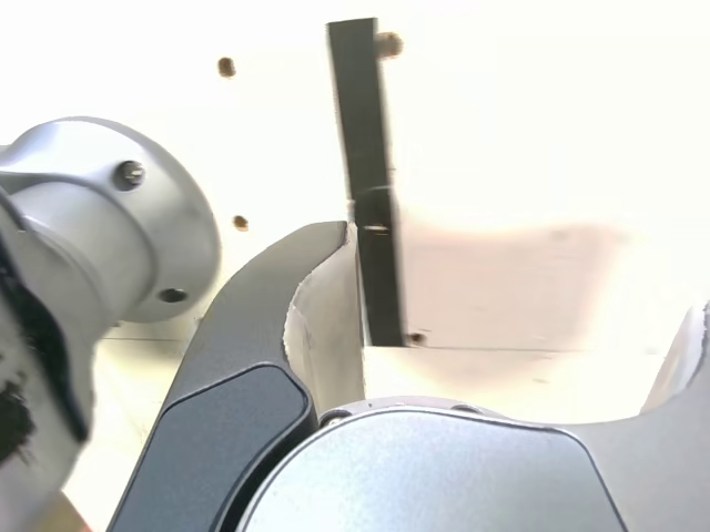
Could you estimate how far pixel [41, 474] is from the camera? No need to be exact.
139 millimetres
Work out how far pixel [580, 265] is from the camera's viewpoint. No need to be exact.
186 millimetres
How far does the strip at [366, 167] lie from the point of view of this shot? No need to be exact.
179 millimetres
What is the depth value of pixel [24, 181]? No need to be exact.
175 millimetres
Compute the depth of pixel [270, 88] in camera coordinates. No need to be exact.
168 millimetres
